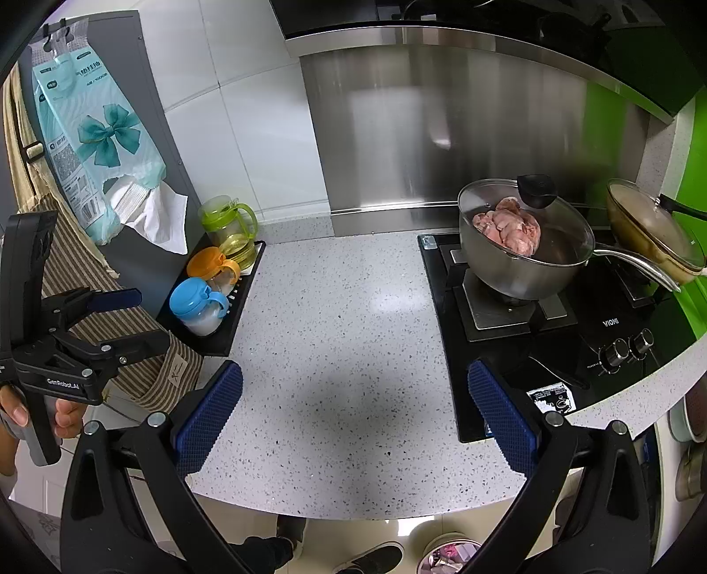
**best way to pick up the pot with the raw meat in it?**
By its long handle, kept level

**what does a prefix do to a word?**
It attaches to the start of a word and changes its meaning.

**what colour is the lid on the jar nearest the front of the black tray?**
Blue

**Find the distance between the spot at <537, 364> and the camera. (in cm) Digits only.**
33.0

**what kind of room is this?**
It's a kitchen with a gas hob and a worktop.

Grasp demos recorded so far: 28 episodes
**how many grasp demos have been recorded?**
28 episodes

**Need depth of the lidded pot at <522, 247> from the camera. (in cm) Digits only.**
32.0

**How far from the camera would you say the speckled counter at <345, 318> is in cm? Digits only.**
45.4

